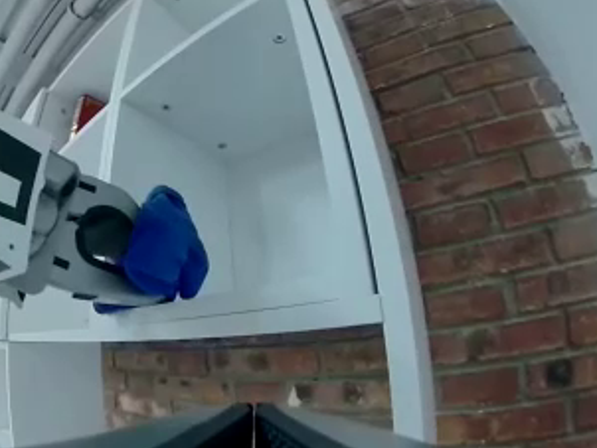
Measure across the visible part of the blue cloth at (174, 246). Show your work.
Actual size ≈ 6.3 cm
Opposite edges: (133, 233), (206, 256)
Apparent size = √((206 − 133)² + (256 − 233)²) = 77 px
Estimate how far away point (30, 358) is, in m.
0.535
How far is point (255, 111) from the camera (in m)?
0.421
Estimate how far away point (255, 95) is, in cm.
38.8
